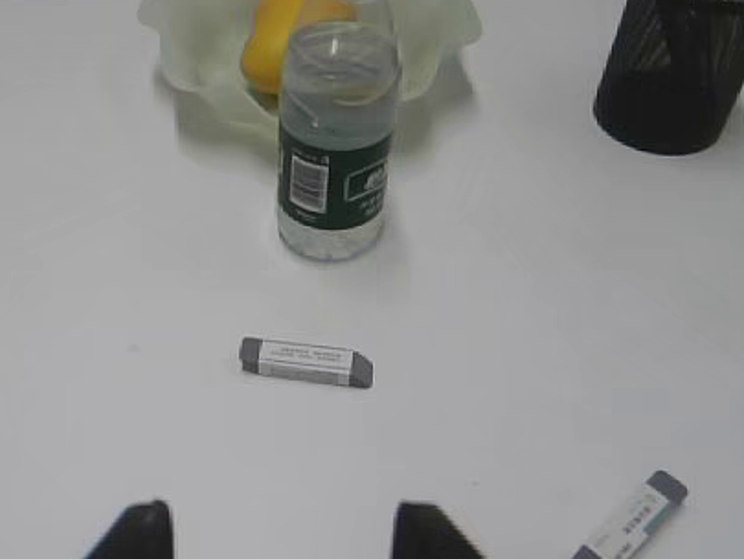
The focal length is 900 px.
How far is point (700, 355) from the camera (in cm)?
44.7
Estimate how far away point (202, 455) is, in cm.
41.0
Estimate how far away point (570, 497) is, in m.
0.40
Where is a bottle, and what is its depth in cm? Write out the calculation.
Pixel: (338, 83)
Edge pixels: (282, 83), (398, 92)
Size in the image = √((398 - 282)² + (92 - 83)²) = 116 px
True size ≈ 5.4 cm
Distance from the camera = focal length · true size / size in the image = 900 · 5.4 / 116 = 41.9 cm
